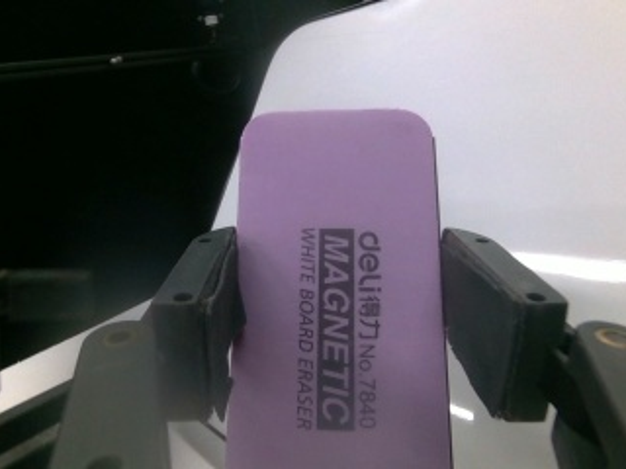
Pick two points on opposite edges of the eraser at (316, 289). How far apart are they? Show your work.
Actual size ≈ 4.3 cm
Endpoints: (241, 289), (439, 289)
Size in the image = 439 - 241 = 198 px
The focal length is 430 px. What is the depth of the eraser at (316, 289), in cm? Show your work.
Distance = focal length · actual size / size in the image = 430 · 4.3 / 198 = 9.3 cm
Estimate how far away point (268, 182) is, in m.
0.094
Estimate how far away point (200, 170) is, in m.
1.344
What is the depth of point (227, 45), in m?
1.376
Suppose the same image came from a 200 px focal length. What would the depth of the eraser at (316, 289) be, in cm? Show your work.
Distance = focal length · actual size / size in the image = 200 · 4.3 / 198 = 4.3 cm
